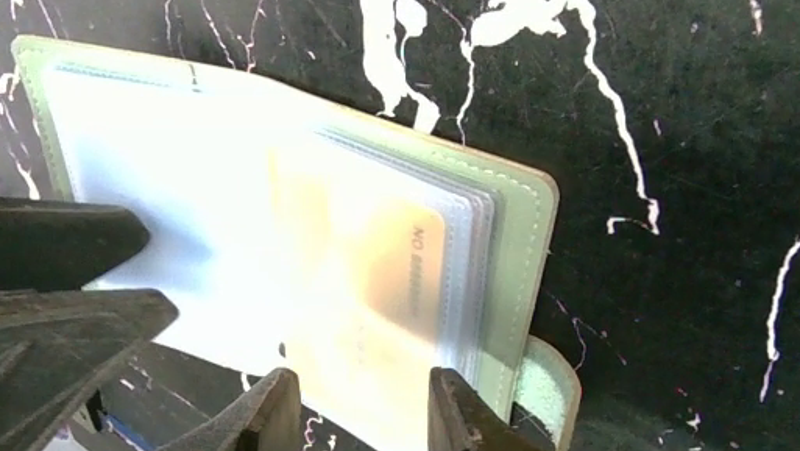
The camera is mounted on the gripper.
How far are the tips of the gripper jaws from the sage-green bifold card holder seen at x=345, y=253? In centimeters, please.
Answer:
3.8 centimeters
